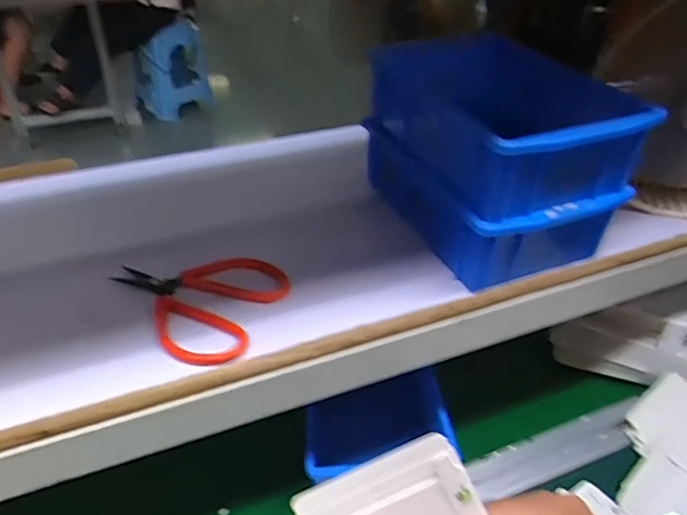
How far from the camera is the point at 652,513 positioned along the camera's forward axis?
0.49 meters

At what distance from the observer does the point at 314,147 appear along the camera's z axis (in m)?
0.52

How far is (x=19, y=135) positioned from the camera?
2.50 metres

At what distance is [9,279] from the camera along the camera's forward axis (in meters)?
0.59

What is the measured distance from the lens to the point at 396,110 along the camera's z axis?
44.7 cm

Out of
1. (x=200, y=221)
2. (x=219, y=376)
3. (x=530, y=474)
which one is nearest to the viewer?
(x=219, y=376)

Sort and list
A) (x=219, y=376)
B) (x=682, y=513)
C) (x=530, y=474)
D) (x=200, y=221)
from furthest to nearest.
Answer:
1. (x=200, y=221)
2. (x=530, y=474)
3. (x=682, y=513)
4. (x=219, y=376)

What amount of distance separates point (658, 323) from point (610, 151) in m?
0.33

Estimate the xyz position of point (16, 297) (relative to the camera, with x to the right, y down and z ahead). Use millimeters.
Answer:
(-346, 42, 593)

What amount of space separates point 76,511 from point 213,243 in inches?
11.58

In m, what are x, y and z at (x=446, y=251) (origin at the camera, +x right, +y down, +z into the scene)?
(0.078, -0.005, 0.424)

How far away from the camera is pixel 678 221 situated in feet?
1.60

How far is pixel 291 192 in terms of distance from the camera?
54.8 centimetres

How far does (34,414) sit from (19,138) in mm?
2303

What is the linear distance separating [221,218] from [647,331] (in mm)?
493

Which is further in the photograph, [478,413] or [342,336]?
[478,413]

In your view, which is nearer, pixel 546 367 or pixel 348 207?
pixel 348 207

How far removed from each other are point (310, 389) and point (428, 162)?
257mm

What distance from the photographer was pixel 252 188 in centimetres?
57.2

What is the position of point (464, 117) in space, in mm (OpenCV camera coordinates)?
(79, -91, 364)

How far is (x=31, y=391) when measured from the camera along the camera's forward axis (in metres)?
0.61

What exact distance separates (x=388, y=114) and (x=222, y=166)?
0.20 meters

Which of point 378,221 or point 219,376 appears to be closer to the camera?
point 219,376
